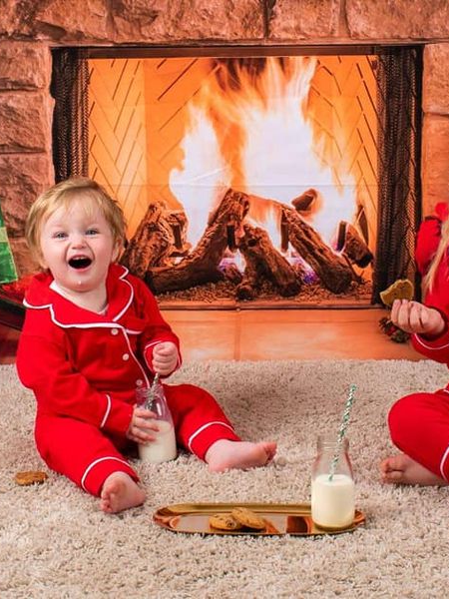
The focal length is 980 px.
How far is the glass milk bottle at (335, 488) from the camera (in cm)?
152.1
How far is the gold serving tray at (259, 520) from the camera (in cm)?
158.3
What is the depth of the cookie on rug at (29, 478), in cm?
177.5
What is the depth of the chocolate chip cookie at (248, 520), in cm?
153.3
